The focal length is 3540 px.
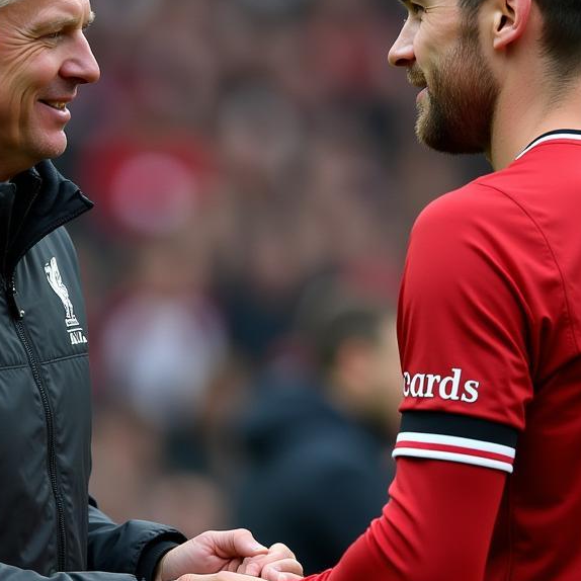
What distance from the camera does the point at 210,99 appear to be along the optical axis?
2306 centimetres

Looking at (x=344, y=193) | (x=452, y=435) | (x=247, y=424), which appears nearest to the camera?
(x=452, y=435)

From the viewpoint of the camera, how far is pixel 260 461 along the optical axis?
40.4ft

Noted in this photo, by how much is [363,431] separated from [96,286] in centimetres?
725

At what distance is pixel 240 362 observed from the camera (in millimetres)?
19701

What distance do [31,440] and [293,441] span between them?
602 centimetres

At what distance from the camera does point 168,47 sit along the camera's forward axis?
23132 millimetres

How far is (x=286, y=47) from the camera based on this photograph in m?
24.9

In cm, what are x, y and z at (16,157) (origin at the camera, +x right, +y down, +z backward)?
(-51, -25, -657)

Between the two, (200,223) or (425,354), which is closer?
(425,354)

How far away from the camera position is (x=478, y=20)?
5938 mm

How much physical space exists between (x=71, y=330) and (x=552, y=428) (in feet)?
5.29

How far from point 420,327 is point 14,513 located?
1009 mm

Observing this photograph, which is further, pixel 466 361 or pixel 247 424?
pixel 247 424

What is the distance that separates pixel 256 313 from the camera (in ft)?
66.8

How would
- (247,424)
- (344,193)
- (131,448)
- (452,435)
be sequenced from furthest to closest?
(344,193) → (131,448) → (247,424) → (452,435)

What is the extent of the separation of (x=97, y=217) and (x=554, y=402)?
1516cm

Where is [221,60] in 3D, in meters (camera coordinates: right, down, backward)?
(-0.47, -1.55, -23.87)

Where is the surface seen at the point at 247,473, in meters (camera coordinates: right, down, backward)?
(-0.15, 0.65, -12.55)

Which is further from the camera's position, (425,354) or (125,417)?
(125,417)

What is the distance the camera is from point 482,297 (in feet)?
17.4

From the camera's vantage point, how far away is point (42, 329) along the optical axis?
21.4ft

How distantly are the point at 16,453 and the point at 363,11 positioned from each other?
2044 cm
